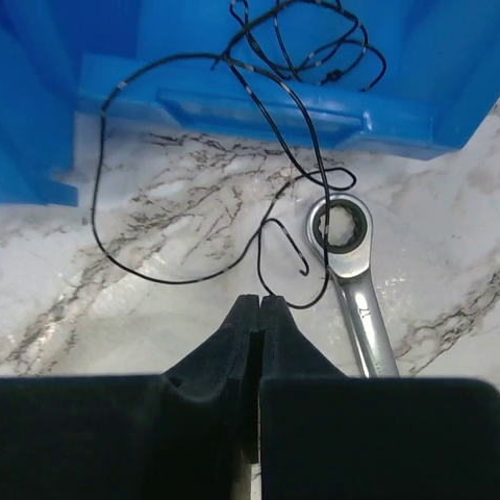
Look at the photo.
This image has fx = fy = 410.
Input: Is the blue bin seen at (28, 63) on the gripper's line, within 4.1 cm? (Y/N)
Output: N
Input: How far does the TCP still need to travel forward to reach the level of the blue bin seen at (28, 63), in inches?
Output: The approach-axis offset between the TCP and the blue bin seen at (28, 63) is 2.1 in.
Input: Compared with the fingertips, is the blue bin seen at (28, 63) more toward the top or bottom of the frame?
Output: The blue bin seen at (28, 63) is nearer the top of the frame than the fingertips.
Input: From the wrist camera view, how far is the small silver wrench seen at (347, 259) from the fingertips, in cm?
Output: The small silver wrench seen at (347, 259) lies roughly 6.4 cm from the fingertips.
